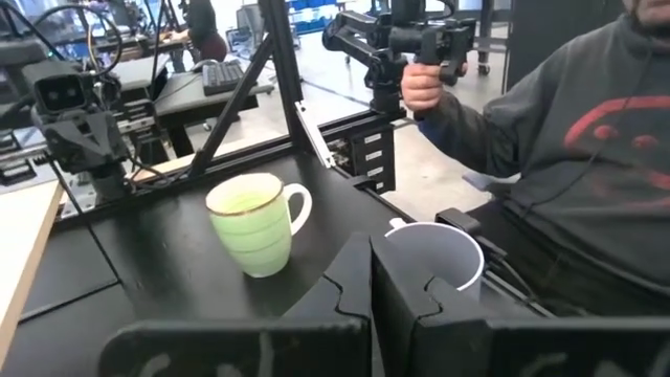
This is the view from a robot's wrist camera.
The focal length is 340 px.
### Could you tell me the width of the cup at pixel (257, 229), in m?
approximately 0.104 m

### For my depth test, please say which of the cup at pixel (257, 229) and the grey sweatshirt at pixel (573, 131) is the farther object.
the grey sweatshirt

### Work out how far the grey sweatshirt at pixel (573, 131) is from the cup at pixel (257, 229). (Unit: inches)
approximately 26.7 in

